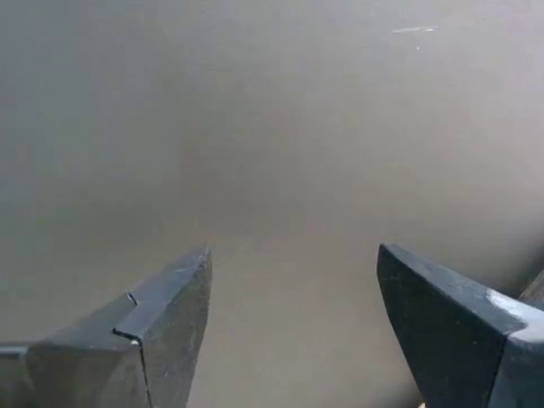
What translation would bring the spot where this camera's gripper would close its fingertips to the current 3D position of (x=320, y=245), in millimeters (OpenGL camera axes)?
(16, -4, -87)

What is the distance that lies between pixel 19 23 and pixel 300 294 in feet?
0.59

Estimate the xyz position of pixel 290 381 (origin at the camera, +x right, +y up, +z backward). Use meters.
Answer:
(0.010, -0.096, -0.200)

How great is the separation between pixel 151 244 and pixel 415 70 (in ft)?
0.54

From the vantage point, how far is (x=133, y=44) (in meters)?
0.16

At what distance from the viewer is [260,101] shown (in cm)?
18.0

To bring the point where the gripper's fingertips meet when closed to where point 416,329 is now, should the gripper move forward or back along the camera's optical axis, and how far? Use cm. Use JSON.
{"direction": "back", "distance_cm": 2.4}

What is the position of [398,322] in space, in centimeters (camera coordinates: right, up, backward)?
(3.2, -3.0, -9.4)

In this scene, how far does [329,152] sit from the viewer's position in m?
0.19

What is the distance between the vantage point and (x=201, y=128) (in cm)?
17.5

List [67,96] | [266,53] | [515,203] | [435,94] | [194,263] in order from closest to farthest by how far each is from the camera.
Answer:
[194,263] → [67,96] → [266,53] → [435,94] → [515,203]

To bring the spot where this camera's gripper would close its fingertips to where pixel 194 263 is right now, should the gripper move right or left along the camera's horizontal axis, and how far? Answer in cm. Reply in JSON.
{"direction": "left", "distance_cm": 2.9}

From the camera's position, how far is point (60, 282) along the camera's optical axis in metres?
0.17

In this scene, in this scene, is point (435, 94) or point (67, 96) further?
point (435, 94)

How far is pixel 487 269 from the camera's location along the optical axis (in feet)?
0.74

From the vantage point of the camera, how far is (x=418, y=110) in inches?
7.99

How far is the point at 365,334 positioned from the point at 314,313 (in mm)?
35

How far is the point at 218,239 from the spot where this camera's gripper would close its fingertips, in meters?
0.08

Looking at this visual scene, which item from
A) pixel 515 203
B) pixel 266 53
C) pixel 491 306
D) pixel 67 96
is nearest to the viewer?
pixel 491 306

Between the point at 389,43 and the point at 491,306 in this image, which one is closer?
the point at 491,306

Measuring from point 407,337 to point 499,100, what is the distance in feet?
0.61

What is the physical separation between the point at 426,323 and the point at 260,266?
0.12 m

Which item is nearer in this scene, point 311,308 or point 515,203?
point 311,308

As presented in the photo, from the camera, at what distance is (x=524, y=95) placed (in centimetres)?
22.0

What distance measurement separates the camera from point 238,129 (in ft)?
0.59

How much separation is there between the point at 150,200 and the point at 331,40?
0.12 meters

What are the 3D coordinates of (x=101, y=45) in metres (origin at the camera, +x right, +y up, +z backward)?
(-0.075, 0.070, -0.160)
